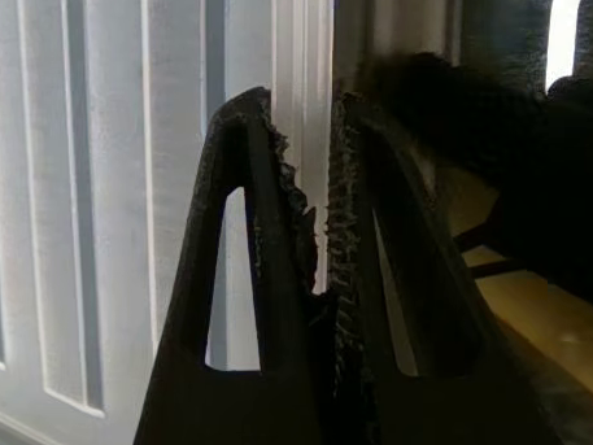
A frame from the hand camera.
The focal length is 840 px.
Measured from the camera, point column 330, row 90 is 0.137 metres away.
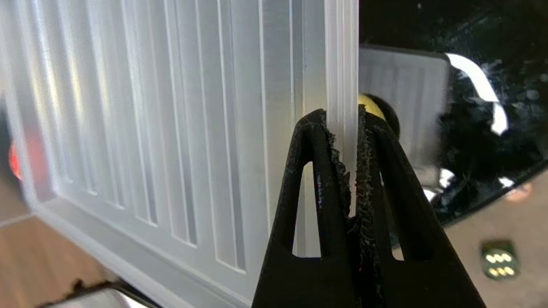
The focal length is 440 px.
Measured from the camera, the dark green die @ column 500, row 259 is 0.703 metres away.
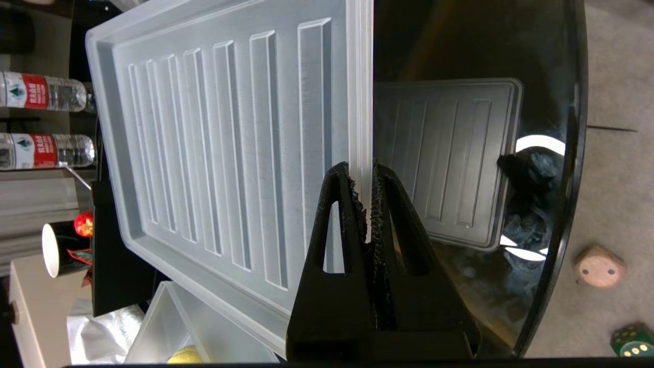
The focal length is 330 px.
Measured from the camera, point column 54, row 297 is 1.367 metres away.
